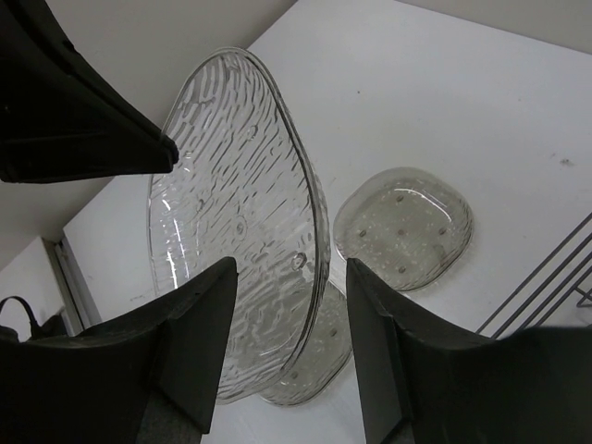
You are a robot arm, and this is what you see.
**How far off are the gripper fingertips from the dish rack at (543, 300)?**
305 millimetres, roughly.

